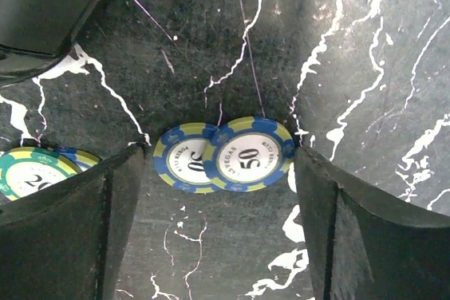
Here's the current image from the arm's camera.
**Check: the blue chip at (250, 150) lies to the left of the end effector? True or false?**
false

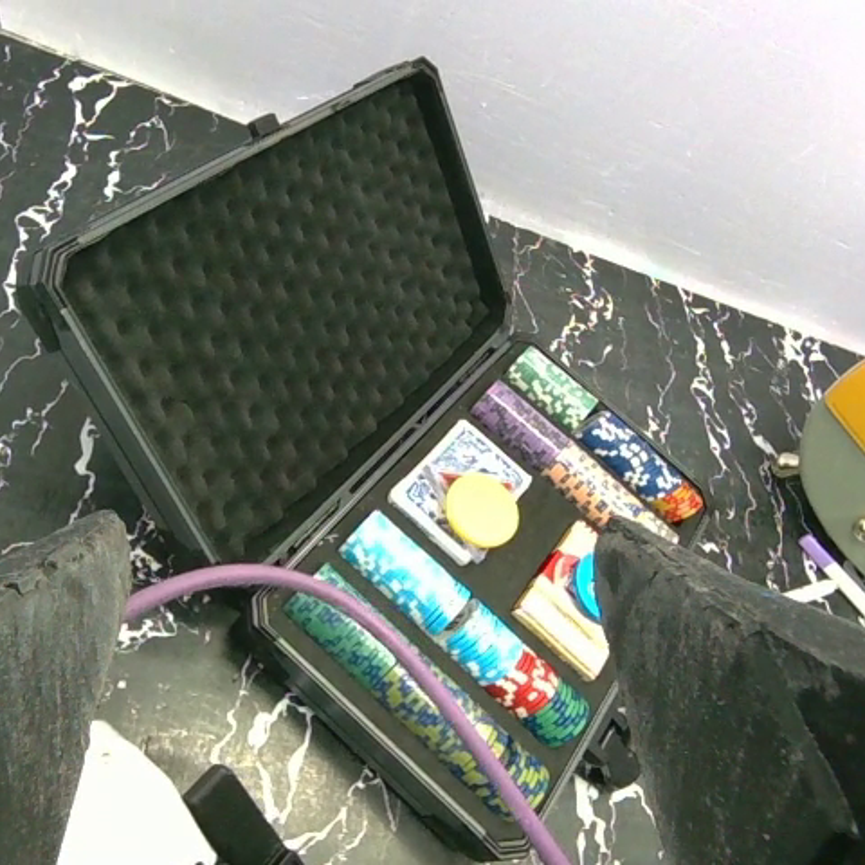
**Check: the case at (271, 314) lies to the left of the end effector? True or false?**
true

